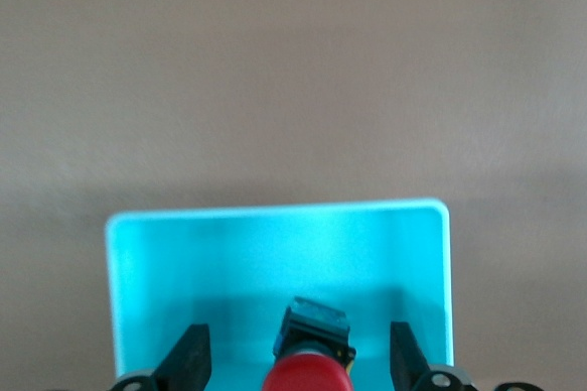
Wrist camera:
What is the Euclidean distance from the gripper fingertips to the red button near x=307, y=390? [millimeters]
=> Approximately 20 mm
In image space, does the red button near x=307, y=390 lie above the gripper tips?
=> No
